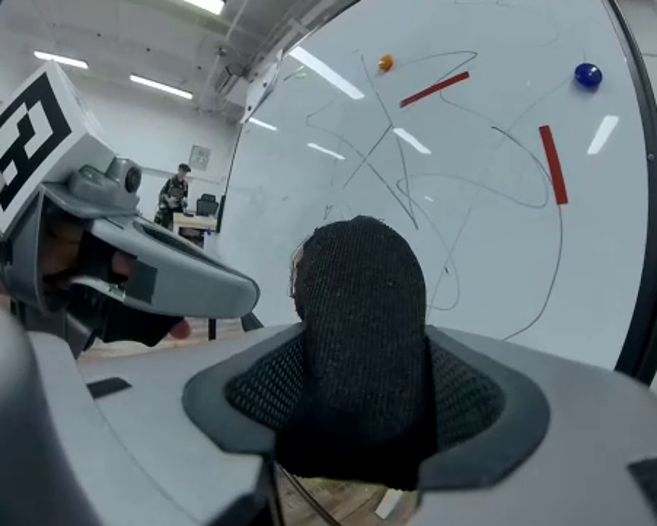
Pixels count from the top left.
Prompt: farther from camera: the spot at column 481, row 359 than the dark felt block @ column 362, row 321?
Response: nope

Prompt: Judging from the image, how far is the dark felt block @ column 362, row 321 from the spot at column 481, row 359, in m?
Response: About 0.050 m apart.

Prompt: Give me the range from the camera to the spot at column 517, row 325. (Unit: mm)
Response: Approximately 162 mm.

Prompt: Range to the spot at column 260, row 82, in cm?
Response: That's 76.1 cm.

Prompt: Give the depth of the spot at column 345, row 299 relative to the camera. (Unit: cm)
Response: Around 10.1 cm.

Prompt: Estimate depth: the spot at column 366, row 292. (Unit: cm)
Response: It's 10.1 cm away.

